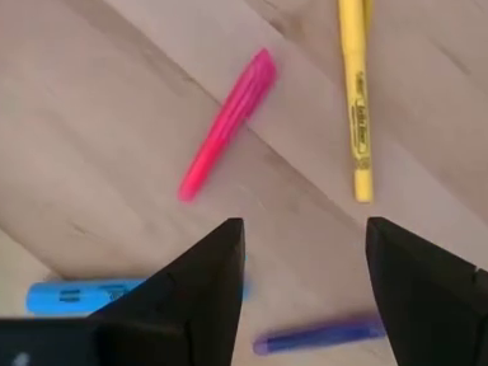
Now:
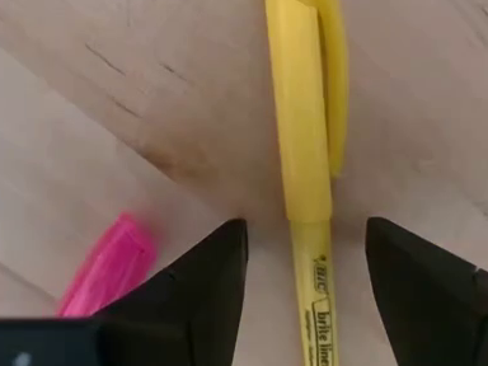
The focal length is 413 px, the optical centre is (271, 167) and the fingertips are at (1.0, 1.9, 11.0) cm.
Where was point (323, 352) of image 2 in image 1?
[361, 132]
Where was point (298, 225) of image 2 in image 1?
[348, 53]
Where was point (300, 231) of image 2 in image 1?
[349, 56]
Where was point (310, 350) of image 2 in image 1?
[354, 131]
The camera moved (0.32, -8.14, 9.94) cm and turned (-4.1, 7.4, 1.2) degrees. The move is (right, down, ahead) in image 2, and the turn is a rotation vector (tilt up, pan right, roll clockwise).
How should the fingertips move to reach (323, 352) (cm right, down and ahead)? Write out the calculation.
In image 1: (361, 132)
Lens distortion: small
Corrected for the turn = (361, 132) rotated by (4.1, -7.4, -1.2) degrees = (306, 102)
Shift in y = 102 - 352 = -250 px
Pixels from centre = 102 - 167 = -65 px
Depth = (focal length * move down - pixels from centre * move ahead) / shift = (413 * (-8.14) - (-65) * 9.94) / (-250) = (-3361.82 - (-646.1)) / (-250) = -2715.72 / (-250) = 10.9 cm
Right of the camera = (x - centre x) * depth / focal length = (323 - 271) * 10.9 / 413 = 1.4 cm
Down from the camera = (y - centre y) * depth / focal length = (352 - 167) * 10.9 / 413 = 4.9 cm
From the fingertips = (right, down, depth) - fingertips = (1.4, 4.9, 10.9) - (1.0, 1.9, 11.0) = (0.4, 3.0, -0.1) cm
Between the fingers? no
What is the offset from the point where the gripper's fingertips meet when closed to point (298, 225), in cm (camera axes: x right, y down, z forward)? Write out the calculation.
In image 1: (348, 53)
Lens distortion: small
Corrected for the turn = (348, 53) rotated by (4.1, -7.4, -1.2) degrees = (292, 21)
Shift in y = 21 - 225 = -204 px
Pixels from centre = 21 - 167 = -146 px
Depth = (focal length * move down - pixels from centre * move ahead) / shift = (413 * (-8.14) - (-146) * 9.94) / (-204) = (-3361.82 - (-1451.24)) / (-204) = -1910.58 / (-204) = 9.4 cm
Right of the camera = (x - centre x) * depth / focal length = (298 - 271) * 9.4 / 413 = 0.6 cm
Down from the camera = (y - centre y) * depth / focal length = (225 - 167) * 9.4 / 413 = 1.3 cm
From the fingertips = (right, down, depth) - fingertips = (0.6, 1.3, 9.4) - (1.0, 1.9, 11.0) = (-0.4, -0.6, -1.6) cm
Between the fingers? maybe
